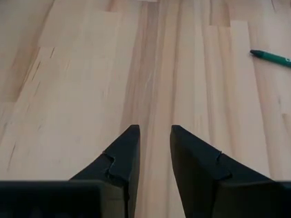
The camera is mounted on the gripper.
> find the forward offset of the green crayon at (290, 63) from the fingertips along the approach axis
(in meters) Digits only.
0.157
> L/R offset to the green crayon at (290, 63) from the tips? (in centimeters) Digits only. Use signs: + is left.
-16.8
